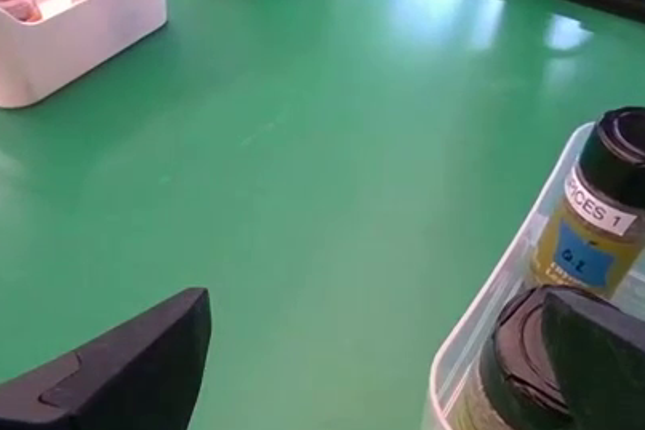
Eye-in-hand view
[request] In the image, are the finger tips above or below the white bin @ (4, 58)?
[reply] below
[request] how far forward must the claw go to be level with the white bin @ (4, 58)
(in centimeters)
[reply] 28.0cm
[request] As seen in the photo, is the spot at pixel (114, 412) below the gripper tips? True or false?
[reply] true
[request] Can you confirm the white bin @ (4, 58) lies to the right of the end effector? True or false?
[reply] false
